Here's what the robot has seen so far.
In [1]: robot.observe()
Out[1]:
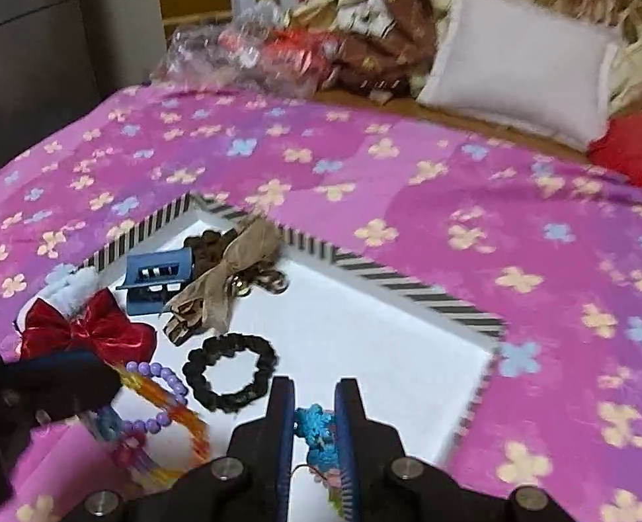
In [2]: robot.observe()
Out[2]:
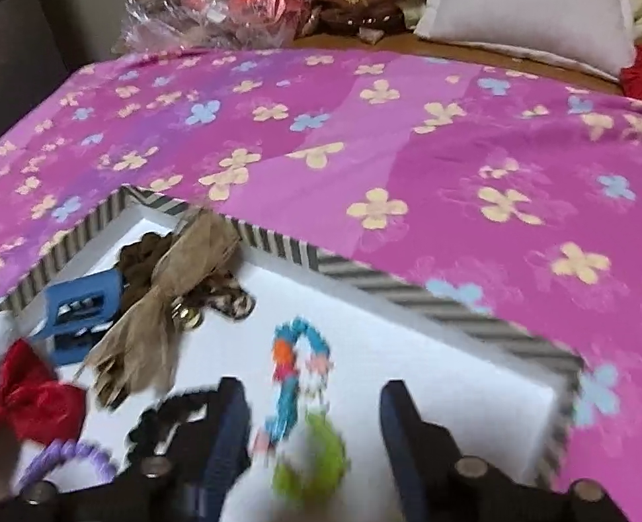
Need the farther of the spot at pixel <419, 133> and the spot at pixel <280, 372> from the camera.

the spot at pixel <419, 133>

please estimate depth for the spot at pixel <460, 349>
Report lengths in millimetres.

194 mm

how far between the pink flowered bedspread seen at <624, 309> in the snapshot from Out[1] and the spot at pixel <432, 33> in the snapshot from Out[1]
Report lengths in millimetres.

756 mm

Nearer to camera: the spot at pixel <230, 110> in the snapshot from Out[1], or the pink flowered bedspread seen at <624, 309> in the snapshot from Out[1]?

the pink flowered bedspread seen at <624, 309> in the snapshot from Out[1]

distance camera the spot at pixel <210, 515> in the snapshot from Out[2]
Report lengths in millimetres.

70 mm

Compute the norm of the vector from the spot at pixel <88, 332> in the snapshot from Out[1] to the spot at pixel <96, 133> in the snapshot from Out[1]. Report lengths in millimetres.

539 mm

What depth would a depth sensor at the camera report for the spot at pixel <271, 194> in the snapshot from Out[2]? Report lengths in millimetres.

302 mm

